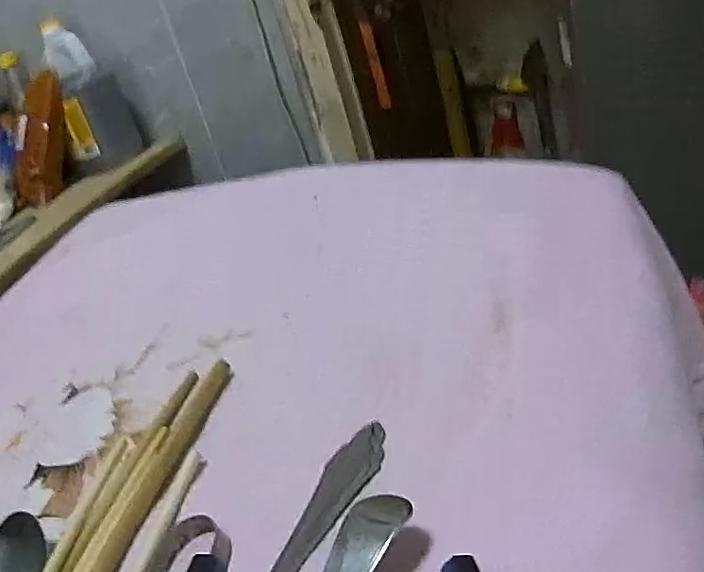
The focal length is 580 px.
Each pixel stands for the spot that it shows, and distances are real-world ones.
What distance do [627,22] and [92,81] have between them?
0.887 m

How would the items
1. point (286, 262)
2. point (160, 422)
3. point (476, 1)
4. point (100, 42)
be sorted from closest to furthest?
point (160, 422), point (286, 262), point (100, 42), point (476, 1)

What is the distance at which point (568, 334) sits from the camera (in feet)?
0.716

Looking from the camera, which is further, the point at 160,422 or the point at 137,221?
the point at 137,221

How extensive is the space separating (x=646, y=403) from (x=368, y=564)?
111 millimetres

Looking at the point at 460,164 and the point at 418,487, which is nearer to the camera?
the point at 418,487

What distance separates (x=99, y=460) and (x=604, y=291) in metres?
0.232

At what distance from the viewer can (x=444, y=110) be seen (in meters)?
1.717

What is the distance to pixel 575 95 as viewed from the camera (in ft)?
3.493

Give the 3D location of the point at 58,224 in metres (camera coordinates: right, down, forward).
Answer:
(-0.330, -0.085, 0.607)

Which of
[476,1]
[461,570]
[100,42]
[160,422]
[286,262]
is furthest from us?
[476,1]

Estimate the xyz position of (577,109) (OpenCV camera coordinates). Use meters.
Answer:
(0.445, -0.374, 1.076)

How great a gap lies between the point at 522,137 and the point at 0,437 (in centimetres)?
162.3

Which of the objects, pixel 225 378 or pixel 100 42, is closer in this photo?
pixel 225 378

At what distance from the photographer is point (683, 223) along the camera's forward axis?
106.9cm

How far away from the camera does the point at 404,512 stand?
141mm

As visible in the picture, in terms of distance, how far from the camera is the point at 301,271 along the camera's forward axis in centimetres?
31.5

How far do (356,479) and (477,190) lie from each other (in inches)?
9.11

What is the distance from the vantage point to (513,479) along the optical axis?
6.43 inches

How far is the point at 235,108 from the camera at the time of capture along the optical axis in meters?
0.798

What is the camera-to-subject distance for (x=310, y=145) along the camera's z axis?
81.1cm

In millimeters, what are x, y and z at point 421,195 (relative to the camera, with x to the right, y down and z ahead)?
(43, -58, 364)

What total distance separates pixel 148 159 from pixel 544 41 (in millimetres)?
1011
